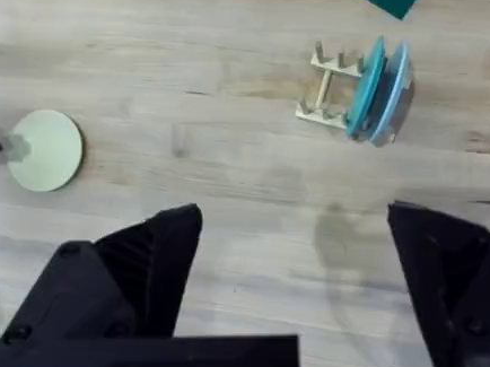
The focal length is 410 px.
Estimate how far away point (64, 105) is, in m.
0.587
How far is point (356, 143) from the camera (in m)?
0.524
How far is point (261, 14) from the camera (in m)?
0.555
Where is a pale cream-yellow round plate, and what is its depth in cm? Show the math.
Position in the image: (44, 154)
Edges: (45, 110), (45, 191)
Apparent span = 191 - 110 = 81 px
Real span ≈ 11.6 cm
Distance = focal length × real span / apparent span = 410 × 11.6 / 81 = 58.7 cm
